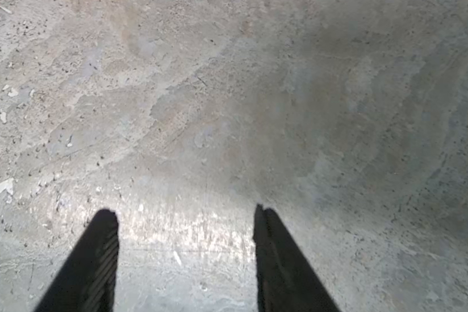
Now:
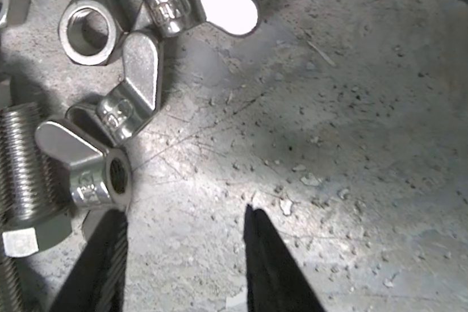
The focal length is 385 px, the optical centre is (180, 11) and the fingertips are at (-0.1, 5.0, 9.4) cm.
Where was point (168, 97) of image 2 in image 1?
out of view
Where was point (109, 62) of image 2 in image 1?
out of view
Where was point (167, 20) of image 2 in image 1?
out of view
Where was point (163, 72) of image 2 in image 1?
out of view
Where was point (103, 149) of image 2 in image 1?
out of view
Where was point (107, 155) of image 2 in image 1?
out of view
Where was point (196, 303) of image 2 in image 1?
out of view
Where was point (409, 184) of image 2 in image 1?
[64, 70]
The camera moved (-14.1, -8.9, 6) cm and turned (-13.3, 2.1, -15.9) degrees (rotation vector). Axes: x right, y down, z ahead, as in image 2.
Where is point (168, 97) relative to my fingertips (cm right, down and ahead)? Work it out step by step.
Match in image 1: out of view, so can't triangulate
Depth by eye ≈ 14.7 cm
Right of the camera ≈ -0.5 cm
Down from the camera ≈ 3.1 cm
From the fingertips = (right, down, depth) − fingertips = (-0.5, 3.1, 14.7) − (-0.1, 5.0, 9.4) = (-0.4, -1.9, 5.3) cm
Between the fingers? no
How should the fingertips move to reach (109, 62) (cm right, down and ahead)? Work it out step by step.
Match in image 1: out of view, so can't triangulate
Depth by eye ≈ 14.3 cm
Right of the camera = (x − centre x) × depth ÷ focal length = (109 − 180) × 14.3 ÷ 385 = -2.6 cm
Down from the camera = (y − centre y) × depth ÷ focal length = (62 − 11) × 14.3 ÷ 385 = 1.9 cm
From the fingertips = (right, down, depth) − fingertips = (-2.6, 1.9, 14.3) − (-0.1, 5.0, 9.4) = (-2.5, -3.1, 4.9) cm
Between the fingers? no
